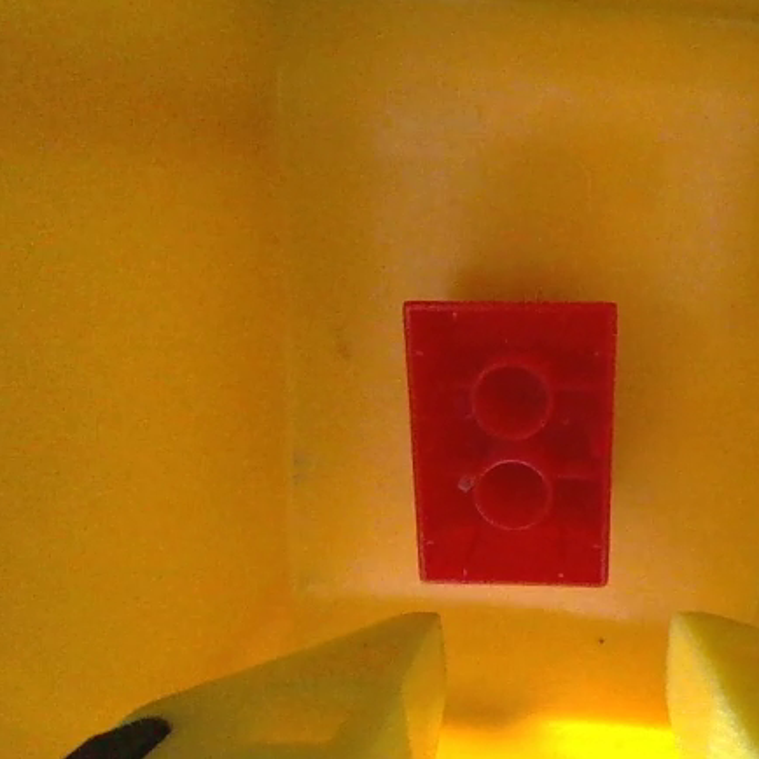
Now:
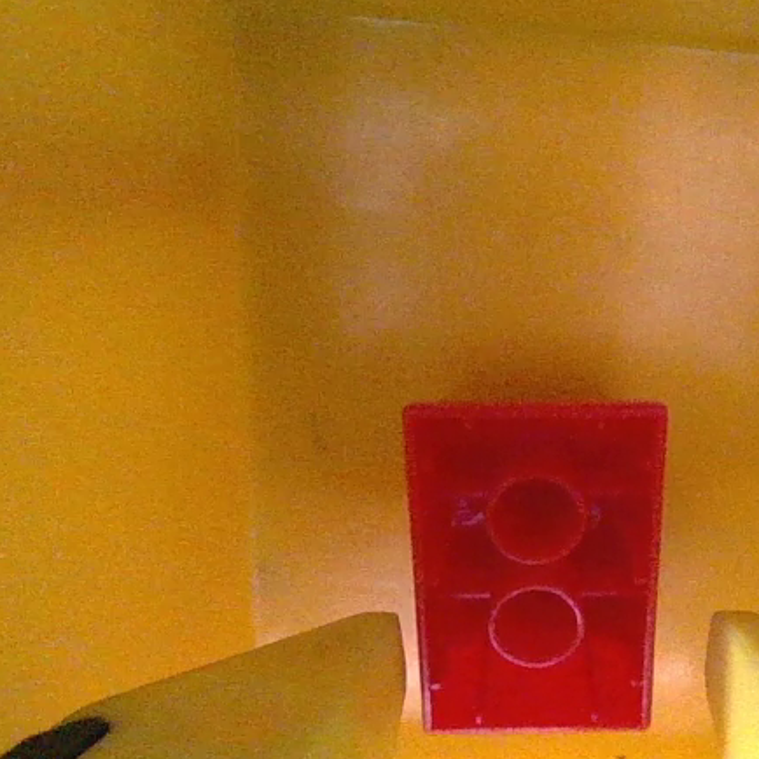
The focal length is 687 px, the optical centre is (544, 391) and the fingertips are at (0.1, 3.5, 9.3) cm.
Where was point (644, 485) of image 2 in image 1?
[600, 370]
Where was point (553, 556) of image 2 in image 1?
[525, 433]
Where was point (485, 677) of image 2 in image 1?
[470, 537]
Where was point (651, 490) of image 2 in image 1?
[605, 375]
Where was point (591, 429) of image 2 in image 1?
[556, 322]
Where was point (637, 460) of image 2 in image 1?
[594, 349]
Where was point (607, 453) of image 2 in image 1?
[569, 343]
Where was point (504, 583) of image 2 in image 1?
[486, 455]
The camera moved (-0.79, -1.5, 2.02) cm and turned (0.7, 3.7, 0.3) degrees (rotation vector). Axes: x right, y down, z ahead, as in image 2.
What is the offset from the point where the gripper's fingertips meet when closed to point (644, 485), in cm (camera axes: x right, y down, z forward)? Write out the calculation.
In image 1: (600, 370)
Lens distortion: small
With the camera's turn undone = (600, 370) rotated by (-0.7, -3.7, -0.3) degrees = (555, 378)
Disparity in y = 378 - 485 = -107 px
Pixels from centre = 378 - 391 = -13 px
Depth = (focal length * move down - pixels from centre * move ahead) / disparity = (687 * (-1.5) - (-13) * 2.02) / (-107) = (-1030.5 - (-26.26)) / (-107) = -1004.24 / (-107) = 9.4 cm
Right of the camera = (x - centre x) * depth / focal length = (644 - 544) * 9.4 / 687 = 1.4 cm
Down from the camera = (y - centre y) * depth / focal length = (485 - 391) * 9.4 / 687 = 1.3 cm
From the fingertips = (right, down, depth) - fingertips = (1.4, 1.3, 9.4) - (0.1, 3.5, 9.3) = (1.3, -2.2, 0.1) cm
Between the fingers? no
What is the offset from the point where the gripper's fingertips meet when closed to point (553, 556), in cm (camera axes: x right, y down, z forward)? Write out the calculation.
In image 1: (525, 433)
Lens distortion: small
With the camera's turn undone = (525, 433) rotated by (-0.7, -3.7, -0.3) degrees = (481, 442)
Disparity in y = 442 - 556 = -114 px
Pixels from centre = 442 - 391 = 51 px
Depth = (focal length * move down - pixels from centre * move ahead) / disparity = (687 * (-1.5) - 51 * 2.02) / (-114) = (-1030.5 - 103.02) / (-114) = -1133.52 / (-114) = 9.9 cm
Right of the camera = (x - centre x) * depth / focal length = (553 - 544) * 9.9 / 687 = 0.1 cm
Down from the camera = (y - centre y) * depth / focal length = (556 - 391) * 9.9 / 687 = 2.4 cm
From the fingertips = (right, down, depth) - fingertips = (0.1, 2.4, 9.9) - (0.1, 3.5, 9.3) = (0.0, -1.1, 0.6) cm
Between the fingers? maybe
